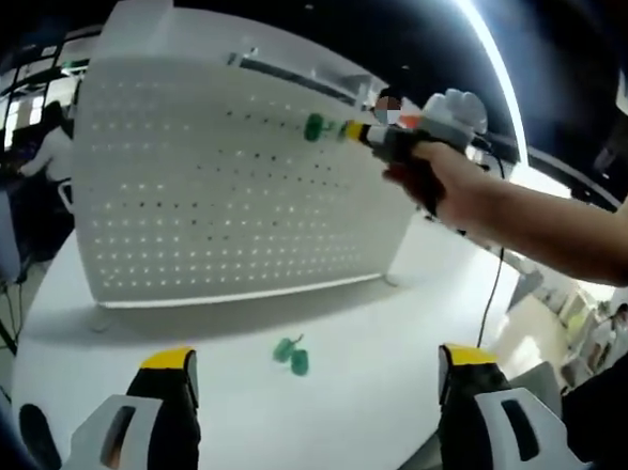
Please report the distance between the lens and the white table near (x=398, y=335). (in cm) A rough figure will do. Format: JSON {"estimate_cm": 41}
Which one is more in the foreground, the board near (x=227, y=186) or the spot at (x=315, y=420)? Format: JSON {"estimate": "spot at (x=315, y=420)"}
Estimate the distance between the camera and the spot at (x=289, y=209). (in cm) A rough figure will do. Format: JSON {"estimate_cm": 37}
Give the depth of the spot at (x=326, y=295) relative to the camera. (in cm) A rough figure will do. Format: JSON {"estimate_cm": 48}
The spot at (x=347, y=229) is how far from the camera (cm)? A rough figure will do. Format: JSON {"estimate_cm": 46}
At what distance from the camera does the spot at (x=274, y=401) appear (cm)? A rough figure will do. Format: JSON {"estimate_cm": 23}
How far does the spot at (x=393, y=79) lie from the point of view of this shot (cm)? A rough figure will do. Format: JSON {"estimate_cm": 282}
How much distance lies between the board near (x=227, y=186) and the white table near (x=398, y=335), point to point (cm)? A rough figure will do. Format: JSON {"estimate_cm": 41}
